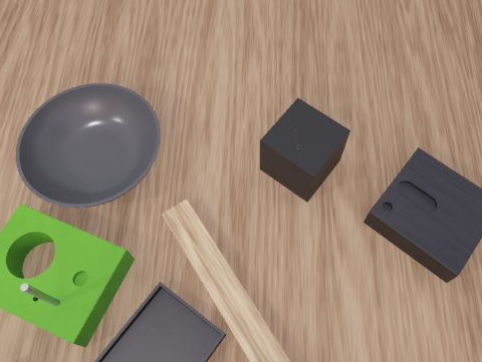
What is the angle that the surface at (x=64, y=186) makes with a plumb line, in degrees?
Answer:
54 degrees
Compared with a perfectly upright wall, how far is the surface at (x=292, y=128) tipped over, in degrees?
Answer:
90 degrees
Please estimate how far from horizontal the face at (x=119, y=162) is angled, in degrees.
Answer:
0 degrees
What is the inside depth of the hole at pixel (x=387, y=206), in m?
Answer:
0.004 m
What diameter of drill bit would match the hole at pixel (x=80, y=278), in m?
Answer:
0.012 m
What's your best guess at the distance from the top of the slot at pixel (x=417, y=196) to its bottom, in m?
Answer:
0.004 m
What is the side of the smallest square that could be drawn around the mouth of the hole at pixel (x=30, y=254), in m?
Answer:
0.038 m
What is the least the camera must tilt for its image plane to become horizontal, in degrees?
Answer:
25 degrees
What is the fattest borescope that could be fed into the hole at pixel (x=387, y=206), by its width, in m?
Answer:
0.009 m
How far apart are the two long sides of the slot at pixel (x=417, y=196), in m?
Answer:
0.016 m
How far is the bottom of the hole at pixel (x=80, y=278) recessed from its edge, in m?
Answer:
0.005 m
